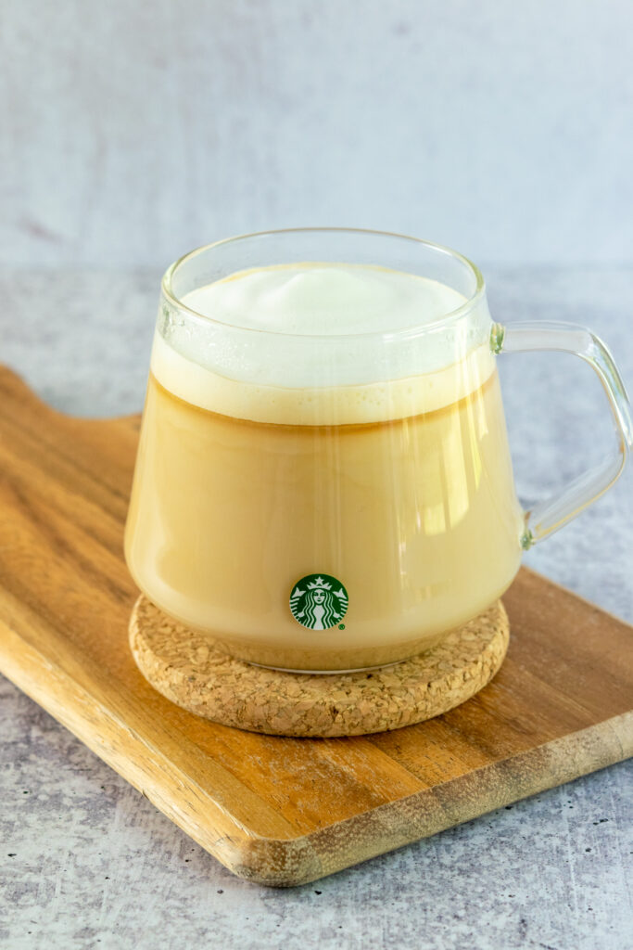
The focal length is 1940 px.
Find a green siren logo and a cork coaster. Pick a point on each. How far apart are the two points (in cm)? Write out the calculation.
Green siren logo: at (319, 601), depth ≈ 49.1 cm
Cork coaster: at (314, 693), depth ≈ 51.2 cm
Gap across the image ≈ 2.5 cm
Depth gap = 51.2 - 49.1 = 2.1 cm
Distance = sqrt(gap across the image^2 + depth gap^2) = sqrt(2.5^2 + 2.1^2) = 3.3 cm
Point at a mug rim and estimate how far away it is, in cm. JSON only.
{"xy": [328, 338], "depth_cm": 47.6}
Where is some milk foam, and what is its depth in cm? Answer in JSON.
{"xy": [322, 346], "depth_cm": 47.6}
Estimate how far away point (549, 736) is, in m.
0.51
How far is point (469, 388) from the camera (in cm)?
50.1
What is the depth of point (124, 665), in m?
0.54
